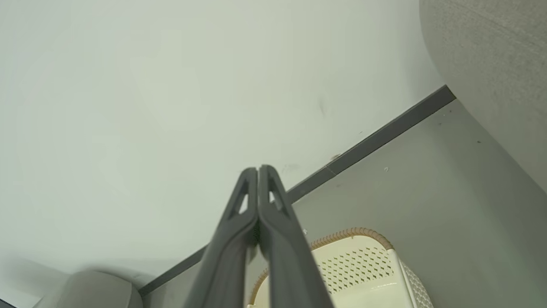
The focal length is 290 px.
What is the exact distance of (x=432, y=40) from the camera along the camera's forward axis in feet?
1.260

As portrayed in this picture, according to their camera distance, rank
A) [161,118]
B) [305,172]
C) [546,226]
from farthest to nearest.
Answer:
[305,172], [161,118], [546,226]

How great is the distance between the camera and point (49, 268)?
1030mm

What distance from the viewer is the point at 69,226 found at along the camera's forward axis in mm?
861

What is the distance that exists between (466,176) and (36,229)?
118.3cm

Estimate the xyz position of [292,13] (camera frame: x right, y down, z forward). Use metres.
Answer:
(0.032, -0.233, 0.498)

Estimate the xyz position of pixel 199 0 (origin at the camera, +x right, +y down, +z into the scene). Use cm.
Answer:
(-12.0, -25.0, 47.2)

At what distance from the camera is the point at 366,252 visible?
463 millimetres

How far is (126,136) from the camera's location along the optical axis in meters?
0.643

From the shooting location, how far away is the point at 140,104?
590 mm

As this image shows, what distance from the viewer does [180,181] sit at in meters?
0.751

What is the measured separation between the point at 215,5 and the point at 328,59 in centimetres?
22.2

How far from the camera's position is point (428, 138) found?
2.055 ft

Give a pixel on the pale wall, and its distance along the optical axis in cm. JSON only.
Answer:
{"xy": [101, 102], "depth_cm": 58.2}

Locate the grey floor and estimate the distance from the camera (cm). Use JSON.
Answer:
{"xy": [503, 262], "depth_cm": 42.6}

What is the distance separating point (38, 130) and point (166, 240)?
1.644 feet

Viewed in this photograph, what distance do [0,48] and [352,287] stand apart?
0.786 m

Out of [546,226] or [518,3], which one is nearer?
[518,3]

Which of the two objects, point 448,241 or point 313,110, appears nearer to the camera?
point 448,241
